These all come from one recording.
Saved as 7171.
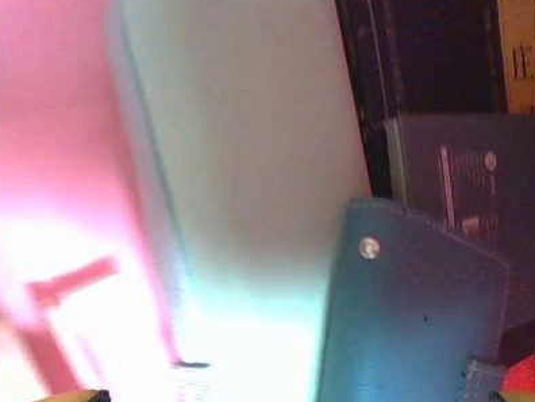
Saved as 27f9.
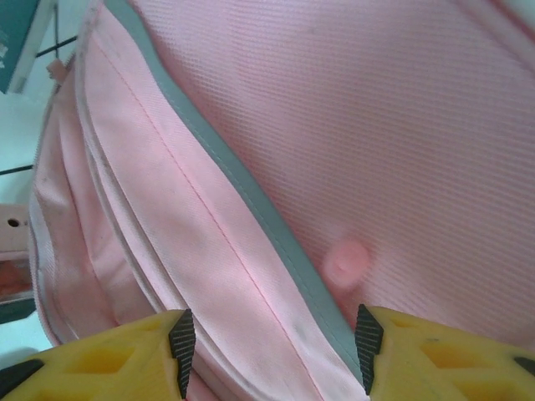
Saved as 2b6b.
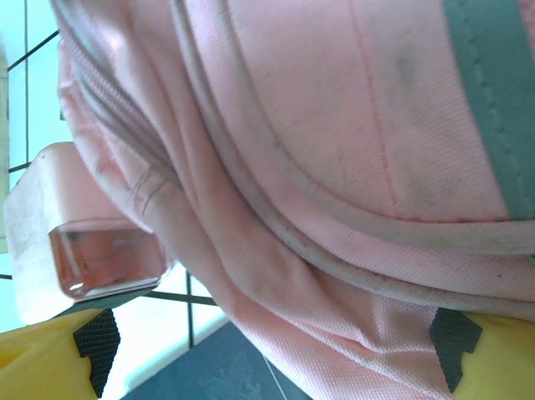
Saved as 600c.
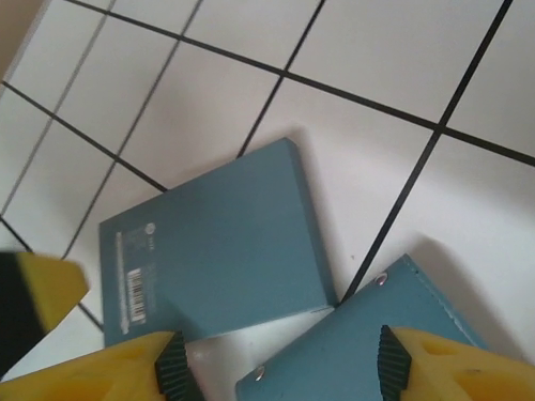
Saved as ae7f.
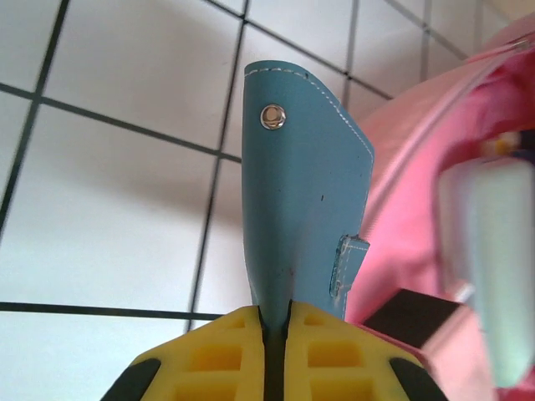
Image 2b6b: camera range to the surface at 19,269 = 0.161 meters
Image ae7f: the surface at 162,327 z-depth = 0.184 meters
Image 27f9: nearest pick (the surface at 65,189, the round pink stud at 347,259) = The round pink stud at 347,259
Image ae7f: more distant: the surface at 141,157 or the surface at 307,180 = The surface at 141,157
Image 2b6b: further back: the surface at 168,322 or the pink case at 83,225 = The surface at 168,322
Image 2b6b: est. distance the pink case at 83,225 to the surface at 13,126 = 0.240 meters
